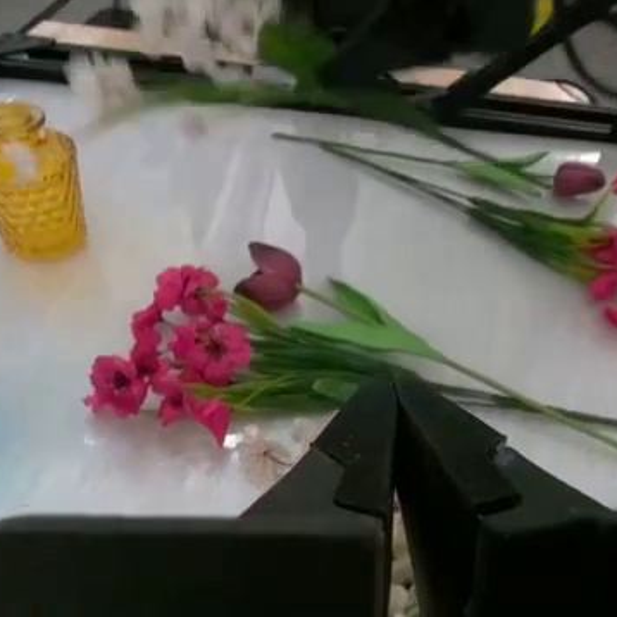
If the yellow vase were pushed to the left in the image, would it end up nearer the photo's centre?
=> No.
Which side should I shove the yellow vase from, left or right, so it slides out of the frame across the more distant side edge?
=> Left.
